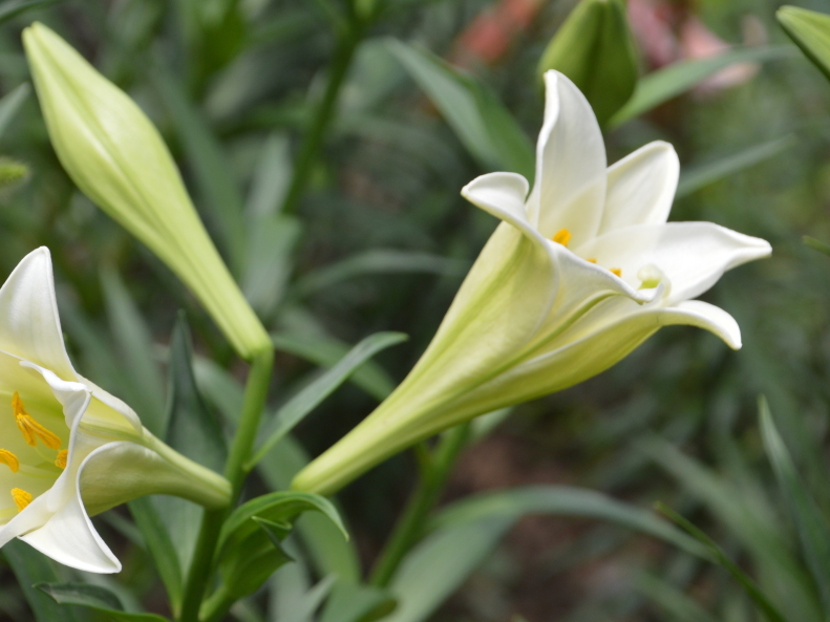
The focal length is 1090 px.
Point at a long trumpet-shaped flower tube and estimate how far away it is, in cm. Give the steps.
Position in the image: (554, 286)
Endpoints: (322, 493), (676, 177)
Span in pixels = √((676 − 322)² + (493 − 177)²) = 475 px
Physical span ≈ 13.5 cm
Depth = focal length × physical span ÷ span in pixels = 1090 × 13.5 ÷ 475 = 31.0 cm
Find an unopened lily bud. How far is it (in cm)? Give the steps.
Position in the image: (133, 177)
Endpoints: (27, 29), (259, 351)
Span in pixels = √((259 − 27)² + (351 − 29)²) = 397 px
Physical span ≈ 12.8 cm
Depth = focal length × physical span ÷ span in pixels = 1090 × 12.8 ÷ 397 = 35.1 cm
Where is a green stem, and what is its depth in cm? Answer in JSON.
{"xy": [216, 518], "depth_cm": 32.2}
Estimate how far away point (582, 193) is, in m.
0.319
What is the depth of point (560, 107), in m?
0.296
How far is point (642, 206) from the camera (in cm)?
33.4
